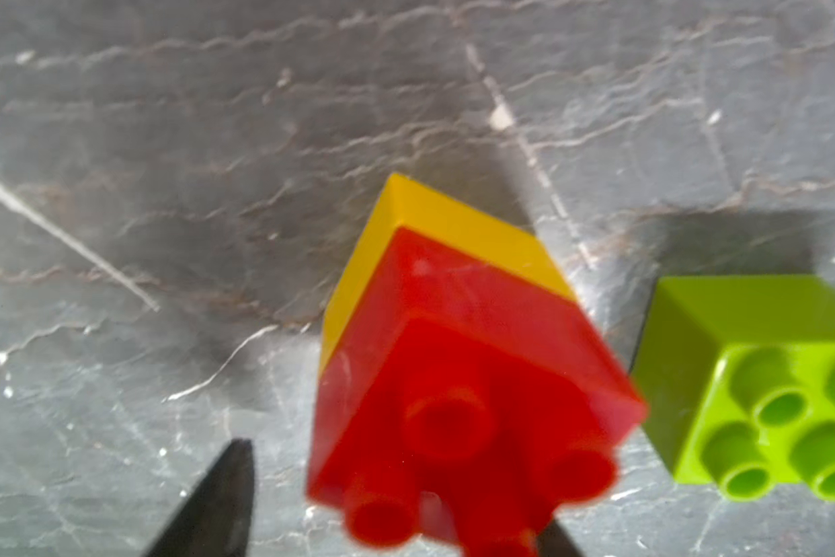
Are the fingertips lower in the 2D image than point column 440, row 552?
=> No.
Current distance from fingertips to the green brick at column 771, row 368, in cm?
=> Around 7.6 cm, I'd say.
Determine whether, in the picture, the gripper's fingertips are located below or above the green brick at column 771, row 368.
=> In the picture, the gripper's fingertips are below the green brick at column 771, row 368.
